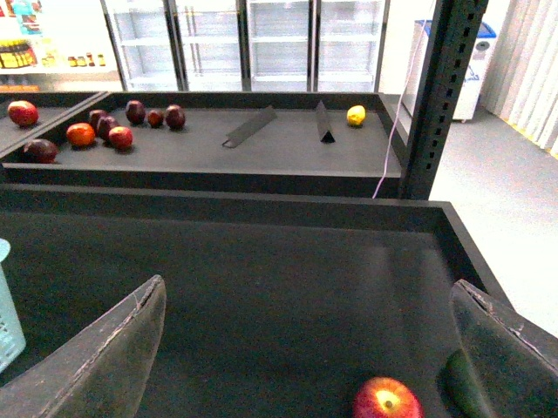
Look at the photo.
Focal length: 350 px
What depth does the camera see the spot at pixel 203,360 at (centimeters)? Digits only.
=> 51.4
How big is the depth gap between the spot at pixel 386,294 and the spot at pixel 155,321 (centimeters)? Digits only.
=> 53.3
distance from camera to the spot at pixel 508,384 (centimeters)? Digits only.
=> 7.8
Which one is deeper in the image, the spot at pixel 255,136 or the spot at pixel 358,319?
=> spot at pixel 255,136
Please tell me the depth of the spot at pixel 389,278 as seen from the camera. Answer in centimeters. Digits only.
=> 66.0
